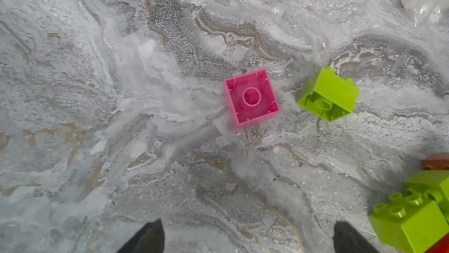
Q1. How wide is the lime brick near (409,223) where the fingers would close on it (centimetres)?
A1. 4.3 cm

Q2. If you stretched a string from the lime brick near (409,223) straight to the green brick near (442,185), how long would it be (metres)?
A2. That's roughly 0.037 m.

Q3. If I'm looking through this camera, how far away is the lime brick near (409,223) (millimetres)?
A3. 140 mm or so.

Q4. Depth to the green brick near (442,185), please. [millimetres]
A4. About 150 mm.

